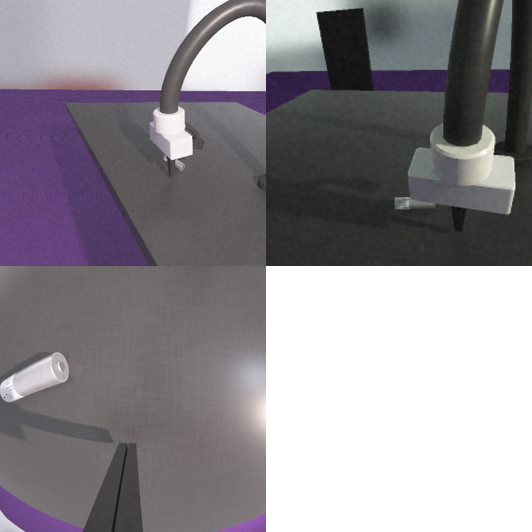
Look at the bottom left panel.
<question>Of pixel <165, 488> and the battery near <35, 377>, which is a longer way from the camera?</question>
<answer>Pixel <165, 488> is more distant.</answer>
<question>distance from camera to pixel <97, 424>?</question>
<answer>98 millimeters from the camera.</answer>
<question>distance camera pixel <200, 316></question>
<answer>Maybe 78 millimeters.</answer>
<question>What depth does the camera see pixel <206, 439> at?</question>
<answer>It's 91 millimeters away.</answer>
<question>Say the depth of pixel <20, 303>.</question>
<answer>92 millimeters from the camera.</answer>
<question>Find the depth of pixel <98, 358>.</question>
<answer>It's about 91 millimeters away.</answer>
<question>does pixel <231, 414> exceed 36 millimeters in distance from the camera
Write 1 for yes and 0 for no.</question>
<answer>1</answer>
